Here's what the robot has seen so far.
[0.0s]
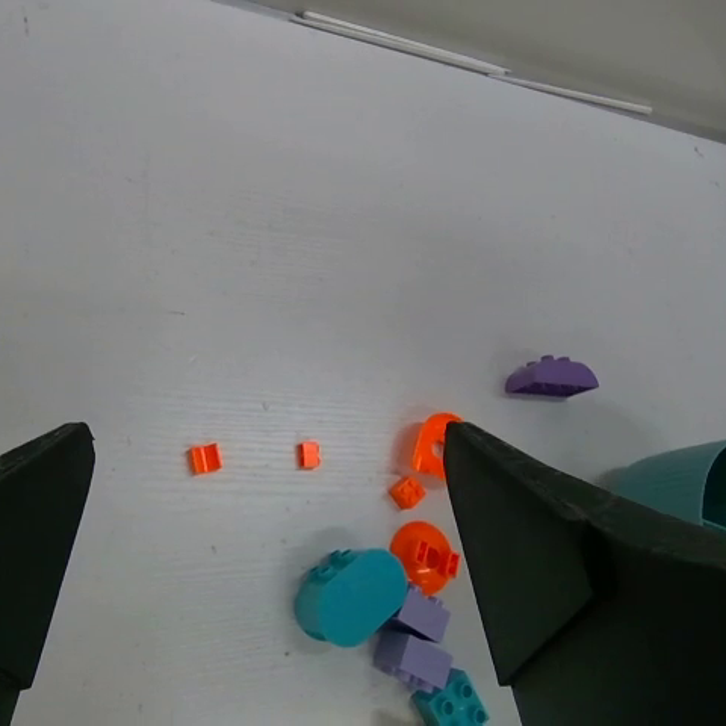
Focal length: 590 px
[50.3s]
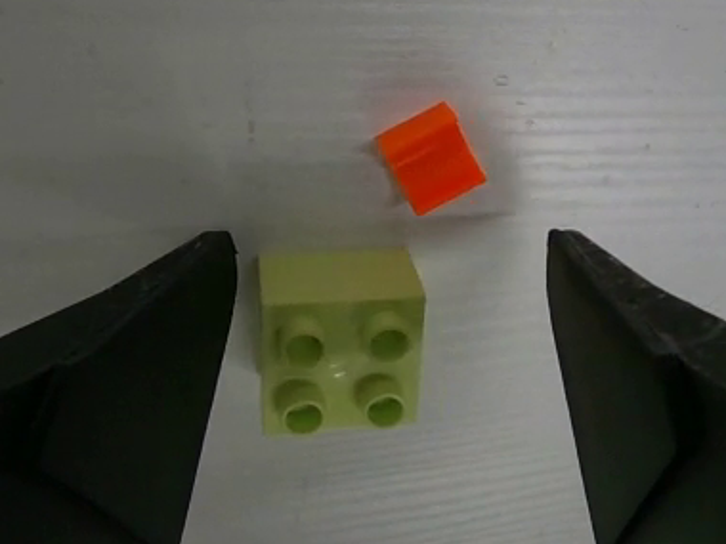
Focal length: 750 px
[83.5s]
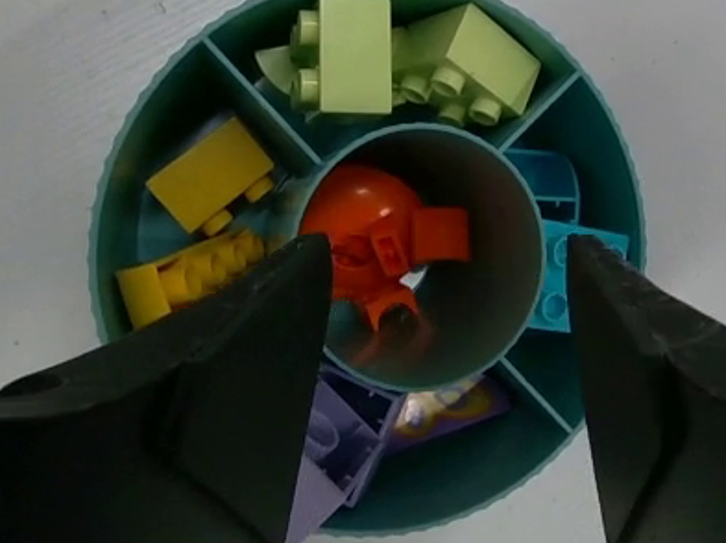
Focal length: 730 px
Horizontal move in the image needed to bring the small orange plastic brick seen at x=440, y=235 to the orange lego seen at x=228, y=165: left.
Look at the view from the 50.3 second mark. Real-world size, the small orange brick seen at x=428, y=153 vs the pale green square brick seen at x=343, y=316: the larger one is the pale green square brick.
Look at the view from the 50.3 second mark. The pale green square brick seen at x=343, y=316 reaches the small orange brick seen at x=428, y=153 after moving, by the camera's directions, 1.6 cm right, 3.1 cm up and 0.7 cm forward.
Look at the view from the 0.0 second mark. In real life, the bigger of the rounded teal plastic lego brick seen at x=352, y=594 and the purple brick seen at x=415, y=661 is the rounded teal plastic lego brick.
